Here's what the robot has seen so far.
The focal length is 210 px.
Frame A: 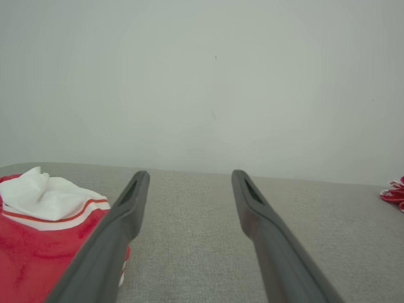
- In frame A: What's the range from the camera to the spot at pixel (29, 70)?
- 52.8 cm
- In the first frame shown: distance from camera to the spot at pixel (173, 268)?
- 21.5 cm
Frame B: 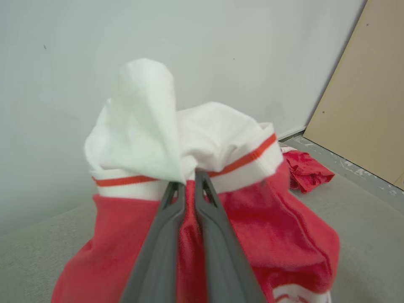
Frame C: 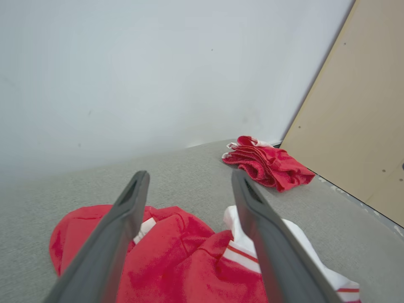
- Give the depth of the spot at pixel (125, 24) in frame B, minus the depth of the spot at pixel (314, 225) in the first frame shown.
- 14.7 cm
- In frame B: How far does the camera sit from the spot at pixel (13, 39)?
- 35.4 cm
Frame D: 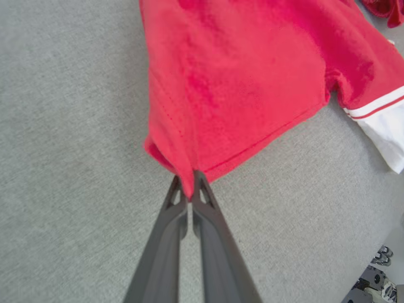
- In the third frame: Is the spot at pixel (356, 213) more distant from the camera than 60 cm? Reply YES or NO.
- NO
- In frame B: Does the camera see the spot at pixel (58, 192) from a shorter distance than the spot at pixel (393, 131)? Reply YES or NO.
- YES
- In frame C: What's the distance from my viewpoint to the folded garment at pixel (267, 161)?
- 40.6 cm
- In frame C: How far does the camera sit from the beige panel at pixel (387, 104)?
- 100.5 cm
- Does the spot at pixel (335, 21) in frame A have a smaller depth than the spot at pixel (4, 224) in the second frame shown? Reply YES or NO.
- NO
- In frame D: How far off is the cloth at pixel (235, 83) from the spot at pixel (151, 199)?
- 12.1 cm
